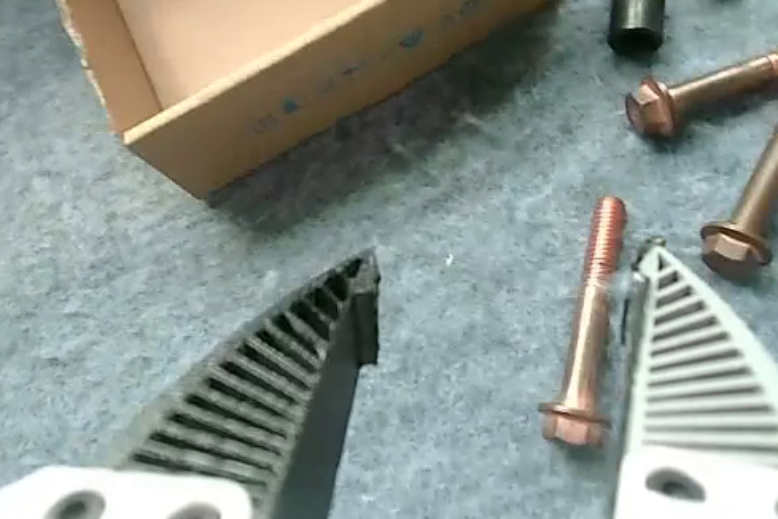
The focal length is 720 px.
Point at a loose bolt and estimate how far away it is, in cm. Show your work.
Pixel: (589, 317)
Edges: (570, 444), (594, 210)
Apparent span = sqrt((594 - 570)^2 + (444 - 210)^2) = 235 px
True span: about 7.0 cm
Depth = focal length * true span / apparent span = 720 * 7.0 / 235 = 21.4 cm
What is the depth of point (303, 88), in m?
0.228
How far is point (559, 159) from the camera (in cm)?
23.9
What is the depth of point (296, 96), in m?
0.230
